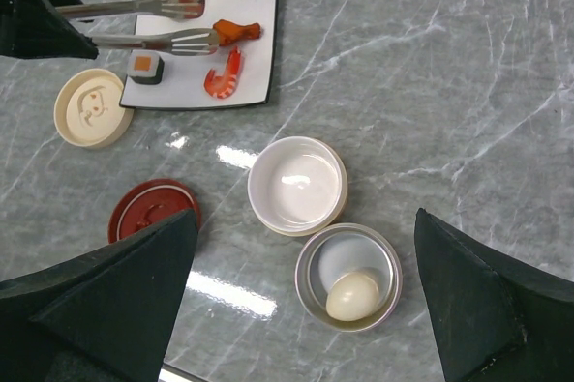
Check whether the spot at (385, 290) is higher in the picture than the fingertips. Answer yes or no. no
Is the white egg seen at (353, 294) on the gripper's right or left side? right
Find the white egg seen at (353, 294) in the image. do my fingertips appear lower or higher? higher
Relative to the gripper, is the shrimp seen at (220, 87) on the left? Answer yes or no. yes
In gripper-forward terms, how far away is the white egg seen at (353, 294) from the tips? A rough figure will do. 8 cm
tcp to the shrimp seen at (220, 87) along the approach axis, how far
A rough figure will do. 33 cm
